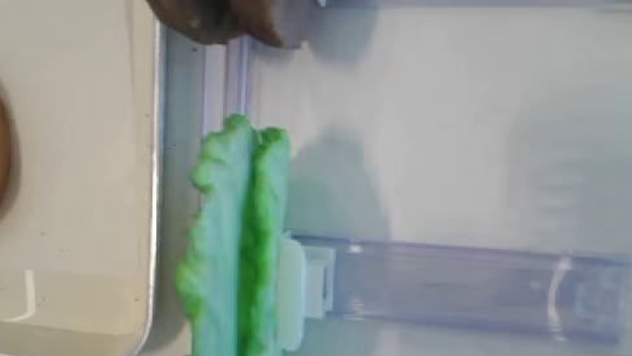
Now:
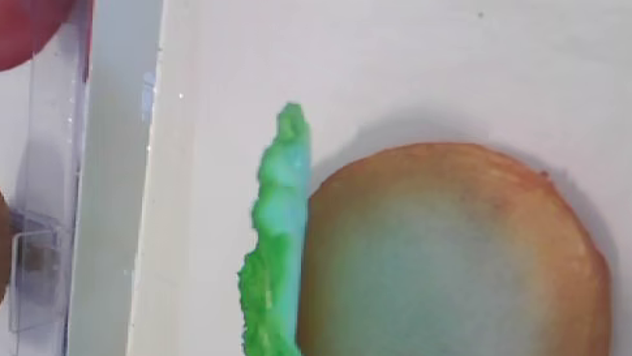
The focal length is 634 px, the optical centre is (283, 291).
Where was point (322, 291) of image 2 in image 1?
out of view
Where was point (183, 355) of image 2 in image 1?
out of view
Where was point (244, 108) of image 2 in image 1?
out of view
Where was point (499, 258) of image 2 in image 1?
out of view
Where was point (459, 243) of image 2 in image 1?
out of view
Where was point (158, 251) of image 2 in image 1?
out of view
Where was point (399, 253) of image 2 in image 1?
out of view
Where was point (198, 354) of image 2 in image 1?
out of view
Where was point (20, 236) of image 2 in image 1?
out of view
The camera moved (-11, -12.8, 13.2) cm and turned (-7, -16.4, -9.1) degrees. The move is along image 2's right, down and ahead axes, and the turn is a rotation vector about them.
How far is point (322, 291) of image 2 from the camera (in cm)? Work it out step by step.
Match in image 1: out of view, so can't triangulate
Depth by eye ≈ 19.1 cm
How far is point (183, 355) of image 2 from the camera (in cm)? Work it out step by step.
Match in image 1: out of view, so can't triangulate
Depth by eye ≈ 24.8 cm
